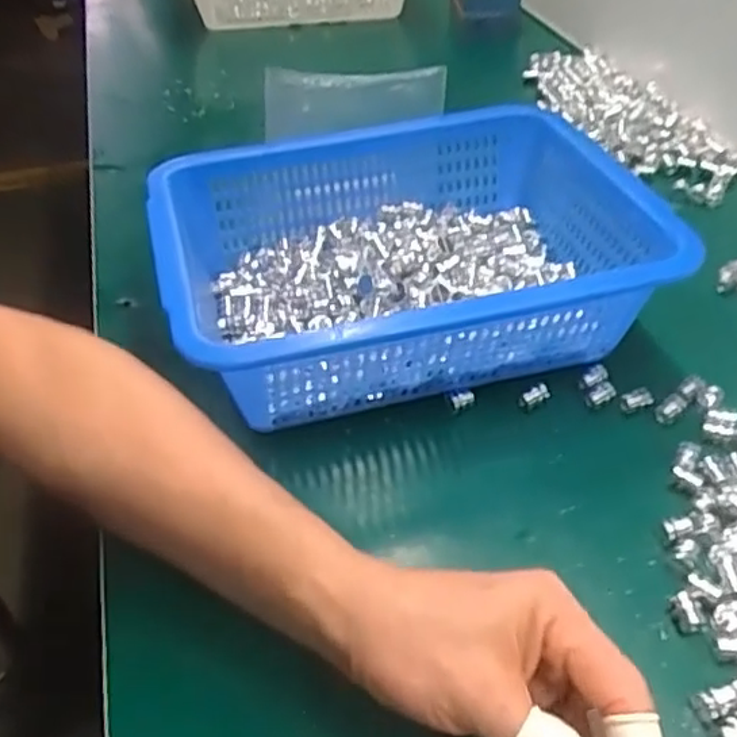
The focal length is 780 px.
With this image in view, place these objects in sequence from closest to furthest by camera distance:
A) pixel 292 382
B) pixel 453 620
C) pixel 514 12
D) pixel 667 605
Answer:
1. pixel 453 620
2. pixel 667 605
3. pixel 292 382
4. pixel 514 12

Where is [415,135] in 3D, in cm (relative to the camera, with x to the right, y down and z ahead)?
(3.4, -16.9, 56.7)

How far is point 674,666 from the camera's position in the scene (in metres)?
0.36

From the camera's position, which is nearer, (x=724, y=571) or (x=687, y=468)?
(x=724, y=571)

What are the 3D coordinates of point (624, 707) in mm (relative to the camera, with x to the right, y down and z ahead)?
(90, 120, 277)

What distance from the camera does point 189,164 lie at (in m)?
0.52

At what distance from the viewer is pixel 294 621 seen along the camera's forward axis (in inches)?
12.61

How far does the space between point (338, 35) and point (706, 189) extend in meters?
0.52

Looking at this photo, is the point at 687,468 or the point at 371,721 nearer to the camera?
the point at 371,721

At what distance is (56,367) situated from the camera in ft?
1.14

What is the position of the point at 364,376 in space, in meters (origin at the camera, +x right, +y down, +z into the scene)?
(-0.002, 0.005, 0.447)

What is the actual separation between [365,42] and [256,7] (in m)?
0.15

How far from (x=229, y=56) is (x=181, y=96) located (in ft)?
0.78

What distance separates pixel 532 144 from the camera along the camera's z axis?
22.70 inches

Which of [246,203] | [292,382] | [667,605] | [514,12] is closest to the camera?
[667,605]

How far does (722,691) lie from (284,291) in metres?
0.33

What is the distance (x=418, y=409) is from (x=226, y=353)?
0.478 feet

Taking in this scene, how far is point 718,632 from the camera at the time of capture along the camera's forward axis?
14.41 inches

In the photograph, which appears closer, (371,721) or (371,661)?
(371,661)

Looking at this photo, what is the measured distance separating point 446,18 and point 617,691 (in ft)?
2.93

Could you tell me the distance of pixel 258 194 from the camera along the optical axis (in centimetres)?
55.5

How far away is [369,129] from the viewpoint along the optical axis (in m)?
0.55

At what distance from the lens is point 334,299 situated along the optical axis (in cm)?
48.3
